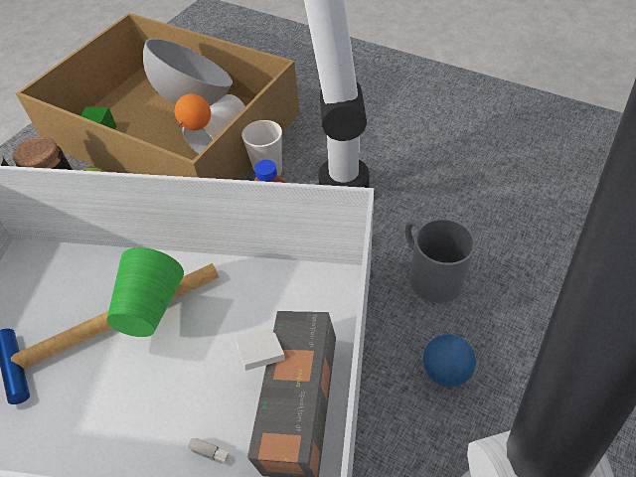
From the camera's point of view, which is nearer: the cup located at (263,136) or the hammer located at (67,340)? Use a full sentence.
In this photo, of the cup located at (263,136) and the hammer located at (67,340), the one closer to the camera is the hammer.

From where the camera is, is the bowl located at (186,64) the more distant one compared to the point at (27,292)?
yes

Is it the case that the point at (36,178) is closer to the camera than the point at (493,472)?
no

